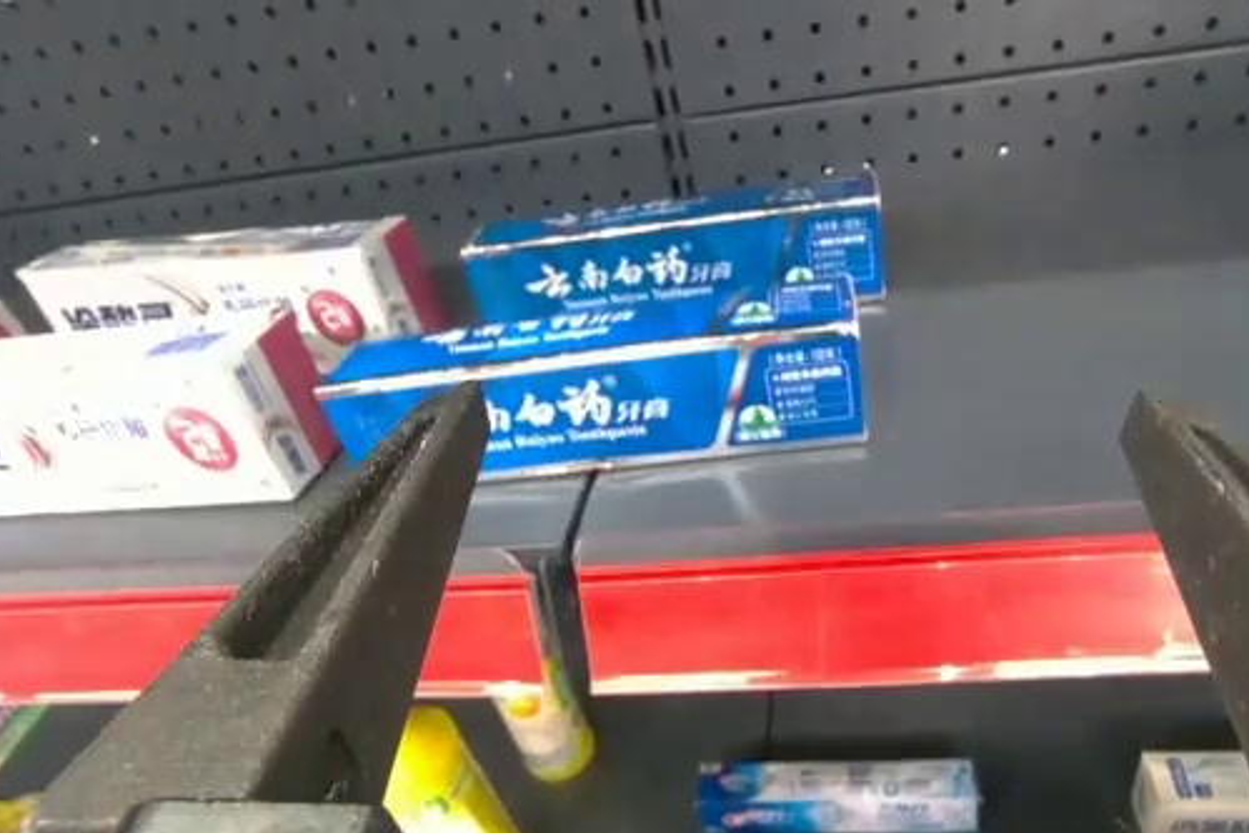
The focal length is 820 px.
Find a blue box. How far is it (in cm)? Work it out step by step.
Location: (621, 386)
Edges: (328, 416), (856, 359)
Size in the image = sqrt((856 - 328)^2 + (416 - 359)^2) = 531 px
Actual size ≈ 18.0 cm
Depth = focal length * actual size / size in the image = 820 * 18.0 / 531 = 27.8 cm
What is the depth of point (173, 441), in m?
0.289
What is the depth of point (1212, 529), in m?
0.096
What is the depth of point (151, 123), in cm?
48.7
